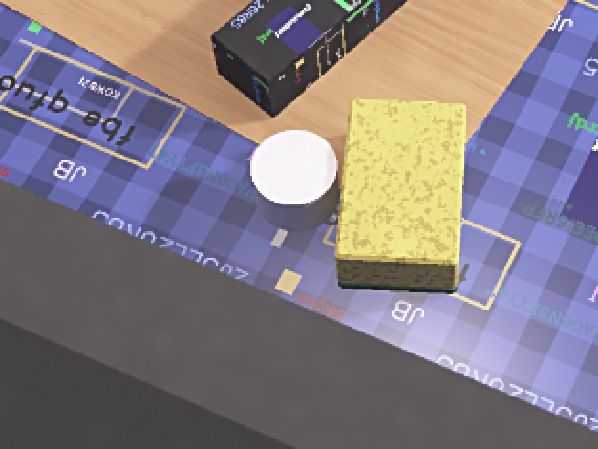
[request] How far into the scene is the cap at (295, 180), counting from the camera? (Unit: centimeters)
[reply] 91.3
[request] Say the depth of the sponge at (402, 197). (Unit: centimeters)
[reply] 89.6
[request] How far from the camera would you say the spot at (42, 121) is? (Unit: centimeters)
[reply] 98.0
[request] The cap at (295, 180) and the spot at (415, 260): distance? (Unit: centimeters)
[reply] 8.3
